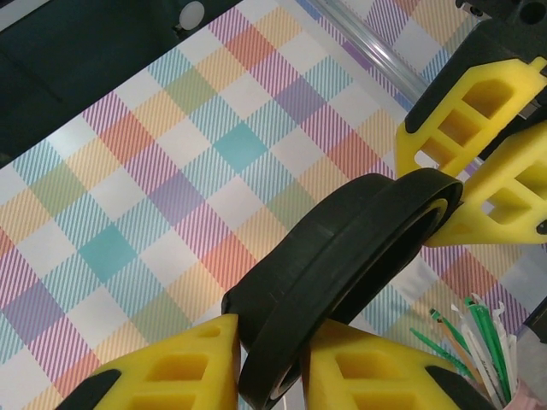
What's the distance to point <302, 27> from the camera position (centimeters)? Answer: Approx. 81.0 centimetres
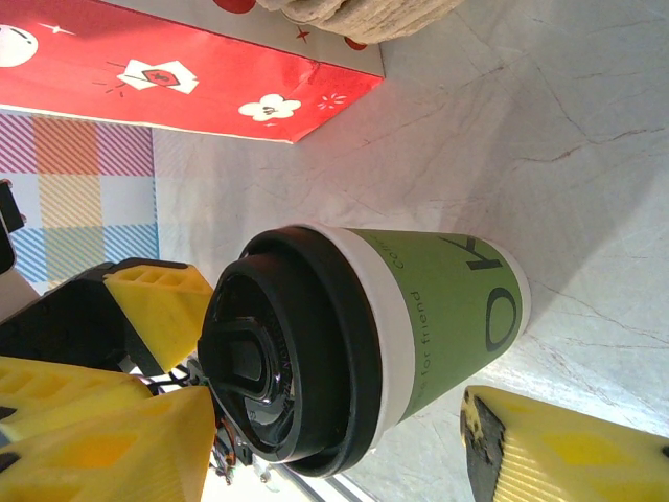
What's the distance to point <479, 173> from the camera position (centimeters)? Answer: Approx. 21.1 centimetres
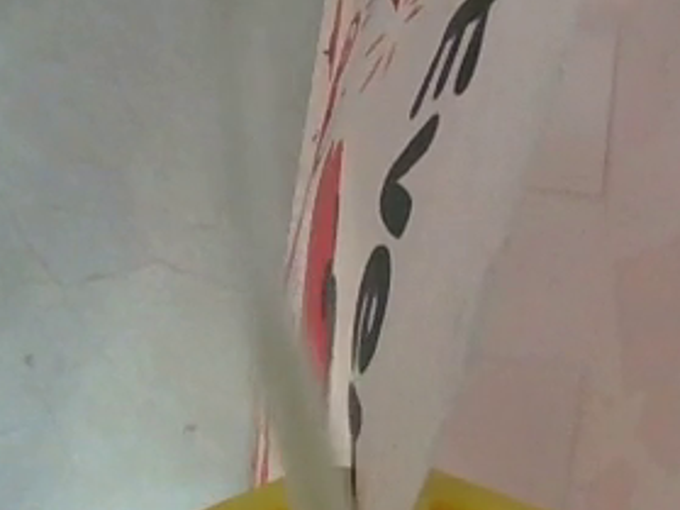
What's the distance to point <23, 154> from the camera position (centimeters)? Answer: Approx. 34.3 centimetres
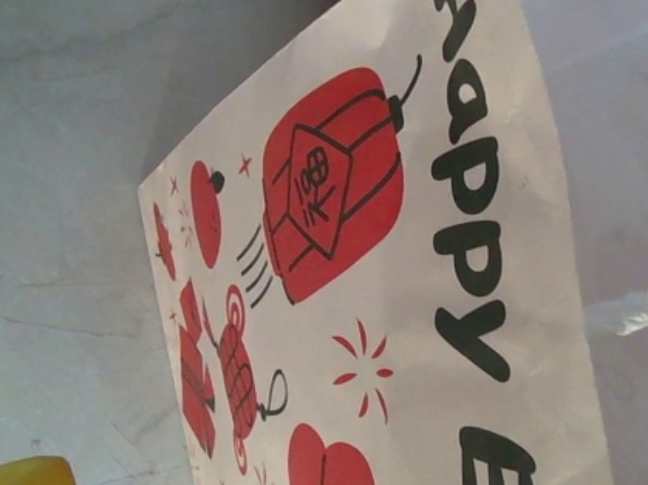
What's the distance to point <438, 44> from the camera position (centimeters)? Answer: Approx. 10.1 centimetres
